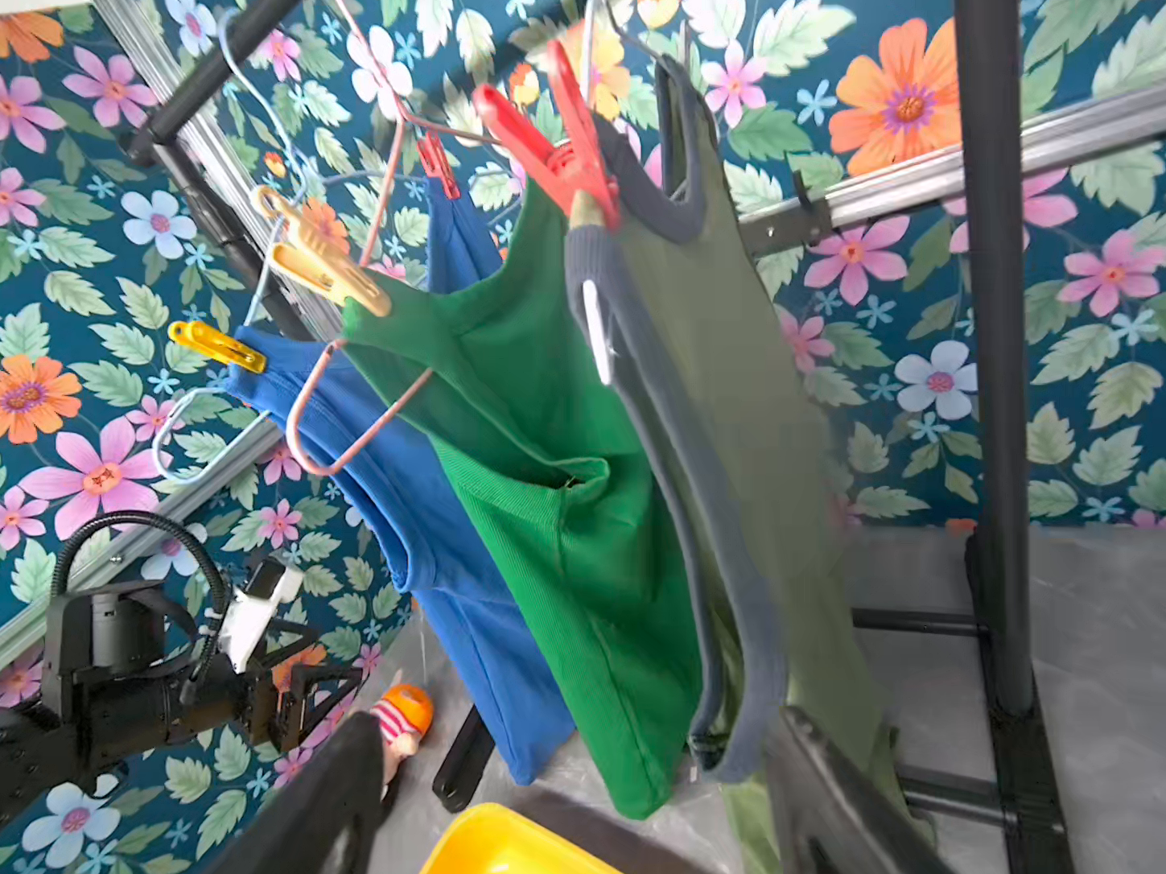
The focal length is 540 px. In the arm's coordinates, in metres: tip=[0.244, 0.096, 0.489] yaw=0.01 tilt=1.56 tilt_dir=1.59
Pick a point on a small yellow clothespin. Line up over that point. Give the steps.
Small yellow clothespin: pixel (231, 352)
Going straight down, the gripper lands: below the image
Offset right in the image ≈ -0.207 m
Offset up in the image ≈ 0.268 m
Image right, in the arm's axes = (cos(yaw), sin(yaw)) = (cos(0.01), sin(0.01)) = (1.000, 0.010)
Image up, in the arm's axes = (-sin(yaw), cos(yaw)) = (-0.010, 1.000)
Move = offset right × image right + offset up × image up = -0.207 × (1.000, 0.010) + 0.268 × (-0.010, 1.000) = (-0.210, 0.266) m
Target = tip + move = (0.244, 0.096) + (-0.210, 0.266) = (0.034, 0.362) m
Length of the move = √((-0.210)² + 0.266²) = 0.339 m
Lined up already (within 0.02 m)? 0.339 ≥ 0.02, so no
